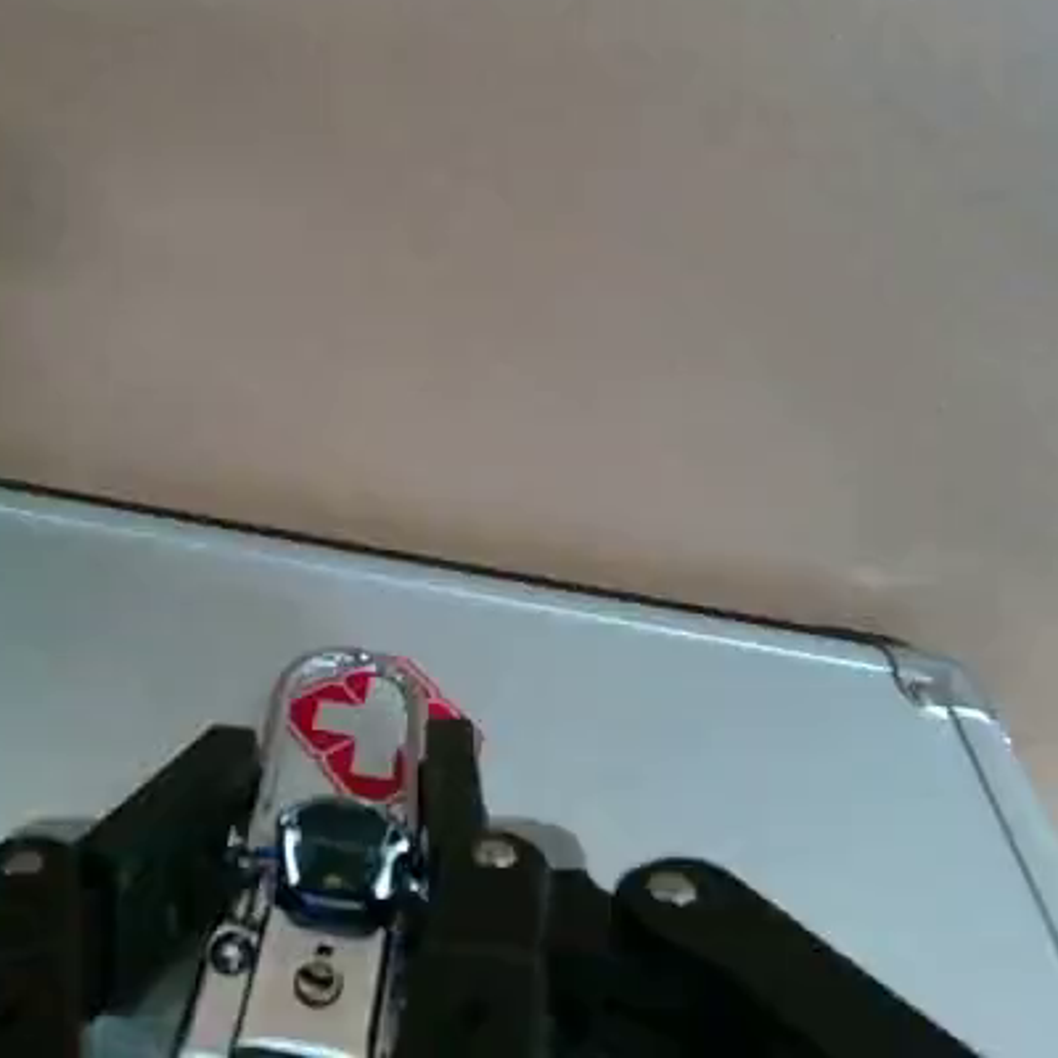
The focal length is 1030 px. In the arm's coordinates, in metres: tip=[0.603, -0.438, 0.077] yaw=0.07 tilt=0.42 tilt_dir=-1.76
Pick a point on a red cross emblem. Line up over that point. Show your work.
Red cross emblem: pixel (353, 728)
Where the gripper would land: (336, 770)
Offset right in the image ≈ 0.000 m
Offset up in the image ≈ -0.006 m (measured parallel to the ground, though from here the point appears above the landing spot)
Image right, in the arm's axes = (cos(yaw), sin(yaw)) = (cos(0.07), sin(0.07)) = (0.998, 0.070)
Image up, in the arm's axes = (-sin(yaw), cos(yaw)) = (-0.070, 0.998)
Move = offset right * image right + offset up * image up = 0.000 * (0.998, 0.070) + (-0.006) * (-0.070, 0.998) = (0.000, -0.006) m
New position = tip + move = (0.603, -0.438) + (0.000, -0.006) = (0.603, -0.444) m
Length of the move = sqrt(0.000^2 + (-0.006)^2) = 0.006 m
Already lined up (within 0.02 m)? 0.006 < 0.02, so yes
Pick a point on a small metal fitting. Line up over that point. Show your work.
Small metal fitting: pixel (337, 808)
Where the gripper would land: (336, 770)
Offset right in the image ≈ 0.003 m
Offset up in the image ≈ 0.009 m (measured parallel to the ground, though from here the point appears below the landing spot)
Image right, in the arm's axes = (cos(yaw), sin(yaw)) = (cos(0.07), sin(0.07)) = (0.998, 0.070)
Image up, in the arm's axes = (-sin(yaw), cos(yaw)) = (-0.070, 0.998)
Move = offset right * image right + offset up * image up = 0.003 * (0.998, 0.070) + 0.009 * (-0.070, 0.998) = (0.002, 0.009) m
New position = tip + move = (0.603, -0.438) + (0.002, 0.009) = (0.605, -0.429) m
Length of the move = sqrt(0.002^2 + 0.009^2) = 0.009 m
Already lined up (within 0.02 m)? 0.009 < 0.02, so yes
